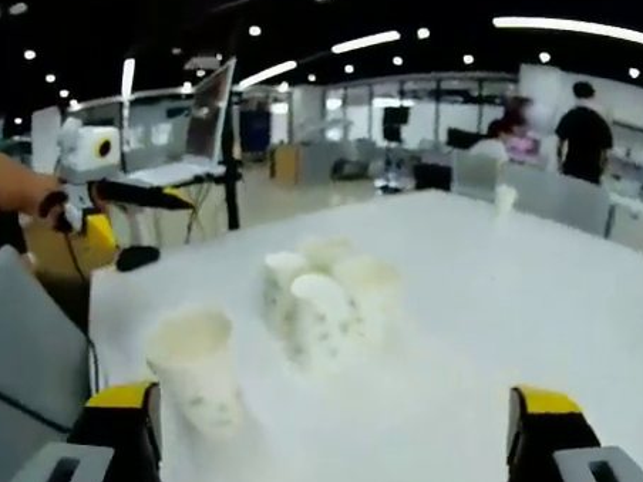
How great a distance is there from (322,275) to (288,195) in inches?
171.07

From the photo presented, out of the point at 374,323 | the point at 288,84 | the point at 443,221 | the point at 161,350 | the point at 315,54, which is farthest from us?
the point at 288,84

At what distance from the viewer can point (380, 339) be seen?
31.8 cm

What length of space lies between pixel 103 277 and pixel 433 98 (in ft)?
17.985

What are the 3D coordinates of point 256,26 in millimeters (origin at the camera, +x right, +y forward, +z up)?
(-969, 3544, 3163)

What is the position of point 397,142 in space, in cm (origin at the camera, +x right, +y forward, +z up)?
(123.0, 465.7, 161.6)

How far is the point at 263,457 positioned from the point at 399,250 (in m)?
0.458

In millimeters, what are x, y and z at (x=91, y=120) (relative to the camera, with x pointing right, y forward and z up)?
(-3969, 3783, 2142)

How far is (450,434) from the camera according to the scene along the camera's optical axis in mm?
195

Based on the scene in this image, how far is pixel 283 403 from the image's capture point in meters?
0.240

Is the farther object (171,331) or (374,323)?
(374,323)

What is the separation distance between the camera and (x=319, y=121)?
5207mm

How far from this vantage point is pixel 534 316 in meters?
0.339

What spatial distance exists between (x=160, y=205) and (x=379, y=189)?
15.313ft

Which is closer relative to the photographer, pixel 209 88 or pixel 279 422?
pixel 279 422

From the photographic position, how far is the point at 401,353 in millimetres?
300

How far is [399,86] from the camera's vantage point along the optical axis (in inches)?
188.42

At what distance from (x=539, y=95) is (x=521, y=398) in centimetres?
511.7

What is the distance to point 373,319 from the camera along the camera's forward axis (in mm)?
300

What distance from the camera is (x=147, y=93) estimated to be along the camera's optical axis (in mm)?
4387

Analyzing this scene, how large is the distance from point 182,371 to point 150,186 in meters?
0.286

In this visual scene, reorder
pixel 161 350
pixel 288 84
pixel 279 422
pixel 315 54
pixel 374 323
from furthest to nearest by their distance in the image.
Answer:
pixel 288 84
pixel 315 54
pixel 374 323
pixel 279 422
pixel 161 350

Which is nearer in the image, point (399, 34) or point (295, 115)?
point (399, 34)
